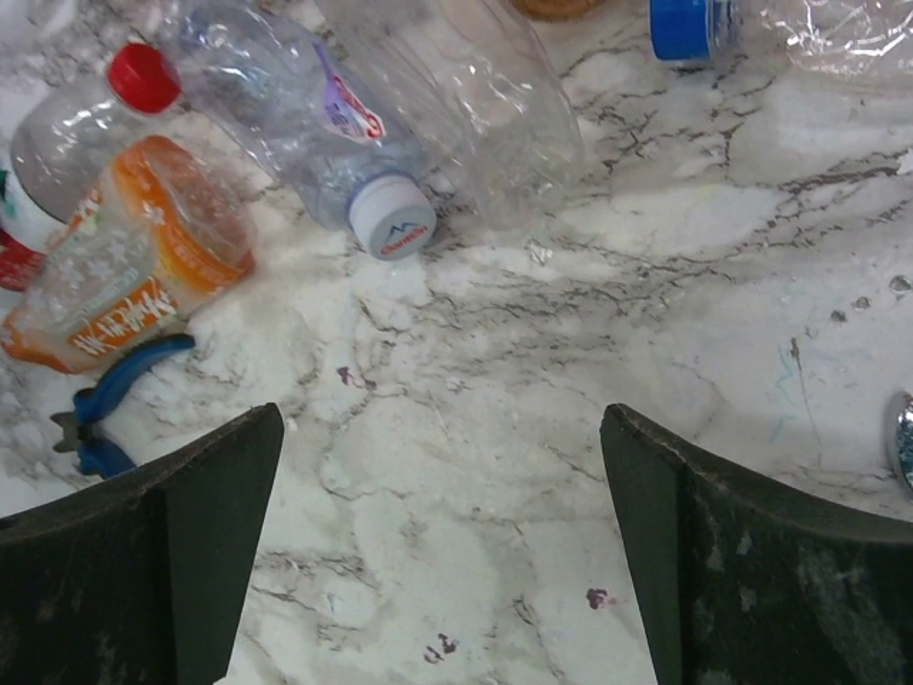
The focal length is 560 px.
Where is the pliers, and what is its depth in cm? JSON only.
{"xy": [116, 383], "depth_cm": 34.7}
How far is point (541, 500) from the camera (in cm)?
23.3
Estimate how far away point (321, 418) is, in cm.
28.7
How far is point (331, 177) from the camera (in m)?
0.27
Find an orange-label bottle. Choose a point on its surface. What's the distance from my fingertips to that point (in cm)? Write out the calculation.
Where the fingertips would meet: at (438, 420), depth ≈ 14.9 cm
Orange-label bottle: at (136, 264), depth ≈ 30.0 cm
Forward = object depth − fingertip depth = 30.0 − 14.9 = 15.1 cm
Right of the fingertips ≈ -17.0 cm
Down from the fingertips ≈ -6.4 cm
Distance = √(forward² + right² + down²) = √(15.1² + (-17.0)² + (-6.4)²) = 23.6 cm
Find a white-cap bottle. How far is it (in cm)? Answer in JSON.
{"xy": [357, 157], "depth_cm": 25.0}
